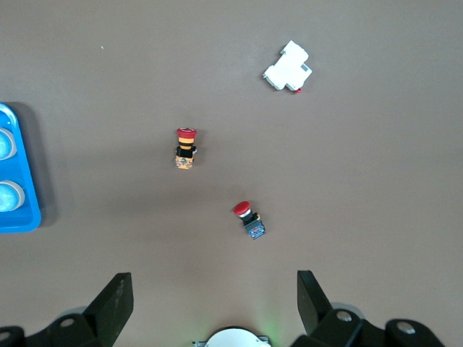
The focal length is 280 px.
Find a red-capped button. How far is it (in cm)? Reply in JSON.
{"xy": [243, 206], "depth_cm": 58.6}
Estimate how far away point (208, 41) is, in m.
0.518
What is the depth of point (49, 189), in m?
0.588
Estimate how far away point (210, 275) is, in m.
0.650
